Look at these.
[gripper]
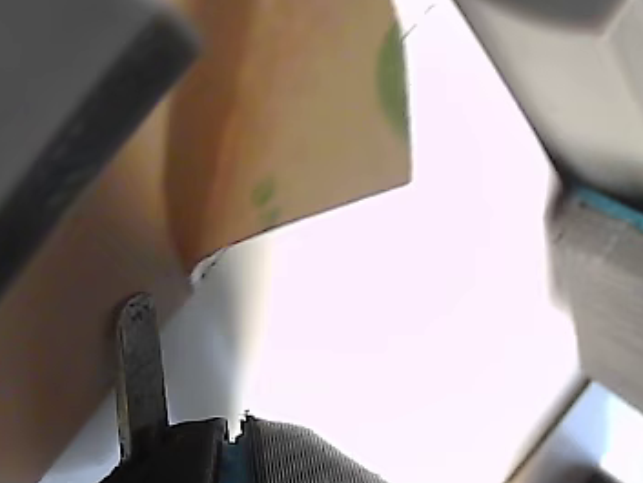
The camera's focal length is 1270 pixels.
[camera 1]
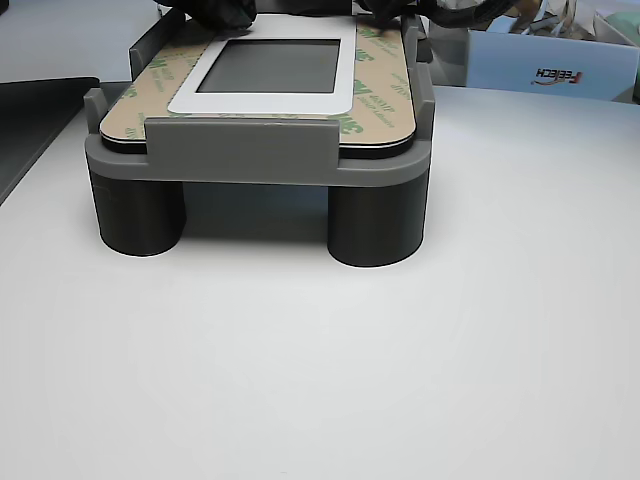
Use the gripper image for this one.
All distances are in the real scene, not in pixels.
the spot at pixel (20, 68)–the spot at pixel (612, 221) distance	0.089m.
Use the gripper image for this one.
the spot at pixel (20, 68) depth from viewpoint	0.076m.
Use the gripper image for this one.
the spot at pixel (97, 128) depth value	0.076m.
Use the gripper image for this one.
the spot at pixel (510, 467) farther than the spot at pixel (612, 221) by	0.054m.
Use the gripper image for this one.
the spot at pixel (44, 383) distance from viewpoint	0.109m.
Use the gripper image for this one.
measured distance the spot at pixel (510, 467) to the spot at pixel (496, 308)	0.046m.
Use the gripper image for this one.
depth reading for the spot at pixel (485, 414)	0.181m.
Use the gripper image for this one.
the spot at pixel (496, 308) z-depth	0.165m.
